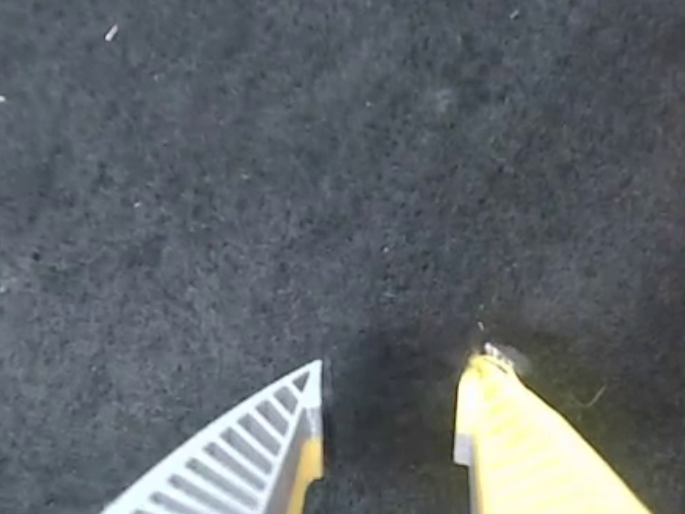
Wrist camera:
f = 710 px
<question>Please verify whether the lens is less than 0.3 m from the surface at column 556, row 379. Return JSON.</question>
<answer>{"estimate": true}</answer>
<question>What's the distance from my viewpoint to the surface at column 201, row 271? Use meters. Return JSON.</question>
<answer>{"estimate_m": 0.133}</answer>
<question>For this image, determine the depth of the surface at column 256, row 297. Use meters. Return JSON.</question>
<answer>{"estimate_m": 0.132}</answer>
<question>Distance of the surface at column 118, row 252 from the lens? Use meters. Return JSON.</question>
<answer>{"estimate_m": 0.134}</answer>
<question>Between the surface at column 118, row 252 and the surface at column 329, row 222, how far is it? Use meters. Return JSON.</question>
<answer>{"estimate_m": 0.040}</answer>
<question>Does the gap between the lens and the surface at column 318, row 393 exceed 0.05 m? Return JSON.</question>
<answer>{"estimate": true}</answer>
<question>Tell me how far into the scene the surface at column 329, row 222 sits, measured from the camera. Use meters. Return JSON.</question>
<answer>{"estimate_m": 0.129}</answer>
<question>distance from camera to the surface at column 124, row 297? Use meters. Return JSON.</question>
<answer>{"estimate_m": 0.135}</answer>
